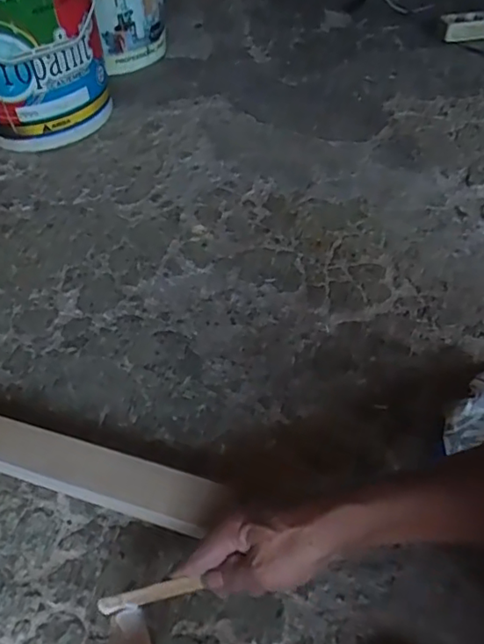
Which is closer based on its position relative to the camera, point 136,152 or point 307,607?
point 307,607

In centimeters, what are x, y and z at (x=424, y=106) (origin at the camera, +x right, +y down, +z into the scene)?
(34.9, -41.4, 108.0)

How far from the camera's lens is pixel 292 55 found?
4.056 feet

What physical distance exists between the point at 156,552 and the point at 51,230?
54.1 cm

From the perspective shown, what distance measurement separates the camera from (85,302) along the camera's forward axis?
805 mm

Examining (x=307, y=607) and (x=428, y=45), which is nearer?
(x=307, y=607)

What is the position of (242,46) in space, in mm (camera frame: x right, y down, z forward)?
(2, -636, 1274)

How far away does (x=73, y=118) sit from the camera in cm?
101.1

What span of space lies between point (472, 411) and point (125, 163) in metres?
0.705

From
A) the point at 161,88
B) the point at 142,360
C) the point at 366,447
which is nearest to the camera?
the point at 366,447

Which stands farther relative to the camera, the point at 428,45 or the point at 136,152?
the point at 428,45

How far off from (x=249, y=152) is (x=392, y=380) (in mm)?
511

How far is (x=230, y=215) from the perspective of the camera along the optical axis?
0.903 metres

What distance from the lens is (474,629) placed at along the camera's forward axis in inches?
20.93

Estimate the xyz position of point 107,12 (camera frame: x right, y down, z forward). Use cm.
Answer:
(-26.9, -62.1, 109.7)

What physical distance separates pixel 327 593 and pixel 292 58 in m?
1.072

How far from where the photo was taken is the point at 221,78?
118.2cm

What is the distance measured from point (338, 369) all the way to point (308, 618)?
0.286 m

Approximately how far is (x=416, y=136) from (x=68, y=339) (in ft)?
2.320

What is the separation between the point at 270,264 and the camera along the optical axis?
33.08 inches

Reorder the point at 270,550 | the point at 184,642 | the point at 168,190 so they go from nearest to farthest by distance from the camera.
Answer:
the point at 270,550 → the point at 184,642 → the point at 168,190

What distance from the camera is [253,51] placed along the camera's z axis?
1257 millimetres

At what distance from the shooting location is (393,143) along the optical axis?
1026 millimetres
